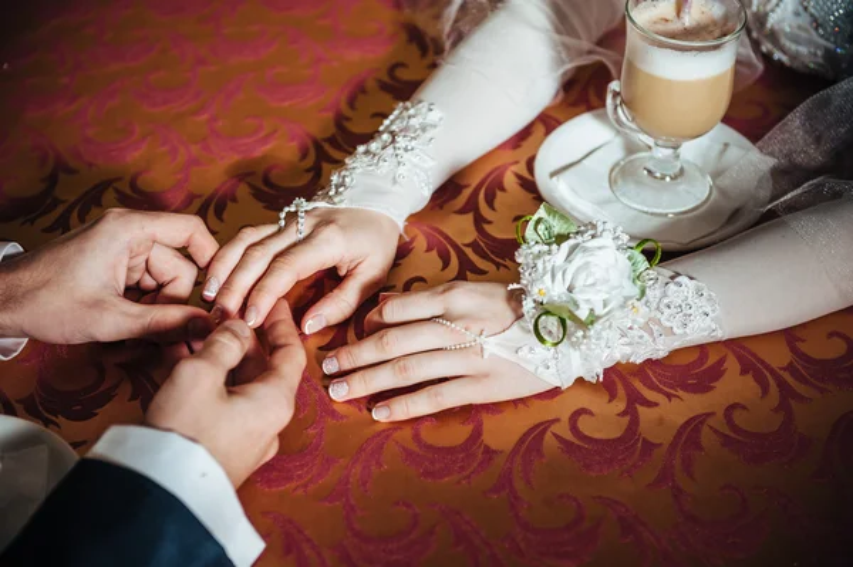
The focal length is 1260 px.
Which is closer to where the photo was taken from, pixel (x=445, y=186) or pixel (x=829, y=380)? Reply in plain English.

Pixel (x=829, y=380) is the nearer one.

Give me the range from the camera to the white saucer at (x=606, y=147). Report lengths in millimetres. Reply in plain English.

Its depth is about 1047 millimetres.

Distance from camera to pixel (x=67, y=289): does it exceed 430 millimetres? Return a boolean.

true

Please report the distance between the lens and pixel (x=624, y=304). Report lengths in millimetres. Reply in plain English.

Approximately 832 millimetres.

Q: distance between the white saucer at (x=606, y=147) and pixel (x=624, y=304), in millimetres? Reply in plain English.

It comes to 250 millimetres.

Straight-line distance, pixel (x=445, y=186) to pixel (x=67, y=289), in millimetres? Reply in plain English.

They're about 320 millimetres apart.

